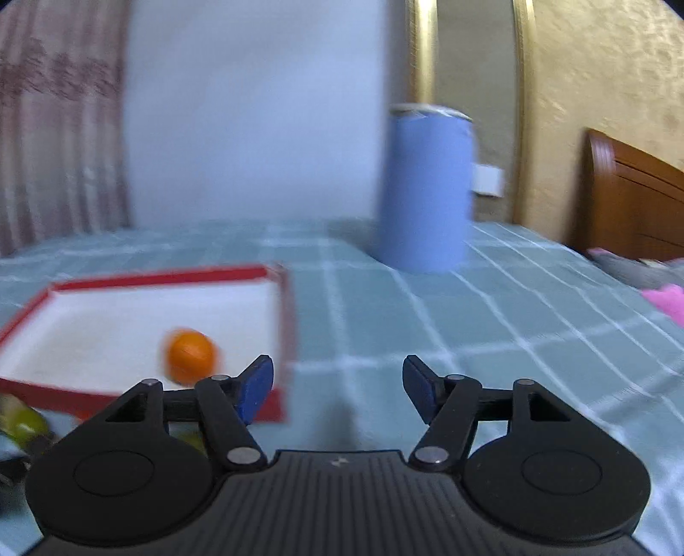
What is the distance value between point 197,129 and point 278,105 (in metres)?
0.331

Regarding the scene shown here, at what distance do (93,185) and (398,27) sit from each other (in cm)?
132.4

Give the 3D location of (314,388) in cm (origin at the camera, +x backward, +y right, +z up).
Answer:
(-22.5, -1.9, -7.5)

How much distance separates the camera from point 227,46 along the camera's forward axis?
0.867 m

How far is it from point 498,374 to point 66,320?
0.458 meters

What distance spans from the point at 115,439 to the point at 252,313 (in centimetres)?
26.3

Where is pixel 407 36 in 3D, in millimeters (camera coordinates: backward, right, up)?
(-738, 205, 757)

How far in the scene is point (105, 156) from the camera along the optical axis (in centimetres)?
103.6

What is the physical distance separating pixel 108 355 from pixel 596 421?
0.415 meters

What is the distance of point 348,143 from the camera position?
3.226 feet

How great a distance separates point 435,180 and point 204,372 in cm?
34.4

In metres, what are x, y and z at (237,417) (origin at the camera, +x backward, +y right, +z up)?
(-0.071, -0.025, -0.032)

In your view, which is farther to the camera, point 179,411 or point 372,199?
point 372,199

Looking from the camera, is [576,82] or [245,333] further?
[576,82]

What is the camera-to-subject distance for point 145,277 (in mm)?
316

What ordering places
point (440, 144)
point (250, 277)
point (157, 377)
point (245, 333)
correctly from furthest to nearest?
point (440, 144) → point (250, 277) → point (245, 333) → point (157, 377)

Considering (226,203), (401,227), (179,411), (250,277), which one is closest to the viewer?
(179,411)

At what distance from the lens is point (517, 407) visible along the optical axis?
0.230 ft

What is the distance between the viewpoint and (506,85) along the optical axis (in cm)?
72.7

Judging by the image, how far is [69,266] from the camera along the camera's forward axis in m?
0.427

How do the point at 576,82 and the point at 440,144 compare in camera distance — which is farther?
the point at 576,82

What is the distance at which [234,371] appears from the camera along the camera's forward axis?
0.235m

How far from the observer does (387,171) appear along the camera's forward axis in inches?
16.67
